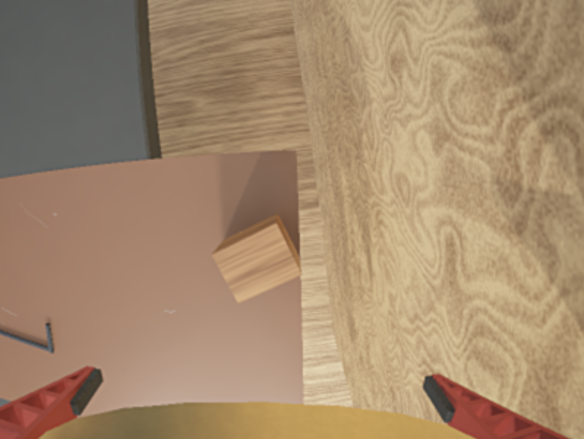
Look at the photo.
Estimate depth: the hex key seen at (31, 343). Measure in centimeters.
Answer: 24.7 cm.
How far from the camera would you say the spot at pixel (201, 388) is in centimeters?
Answer: 25.9 cm.
What is the Euclidean distance between the block seen at (258, 259) and the hex key seen at (31, 343) in centimeters?
Answer: 24.2 cm.
If you measured from the camera, would the block seen at (258, 259) or the spot at pixel (401, 382) be closer?
Answer: The block seen at (258, 259).
Straight-line distance, the spot at pixel (167, 25) to the spot at pixel (401, 382) in centimeters?
Answer: 95.0 cm.
the depth at the spot at pixel (289, 214) in centimeters?
Answer: 23.9 cm.
What depth does the camera see the spot at pixel (92, 157) at in centimeters?
Answer: 22.9 cm.
Compared with the spot at pixel (167, 25), is the spot at pixel (147, 278) farther from the camera? (Y/N)
Answer: N.
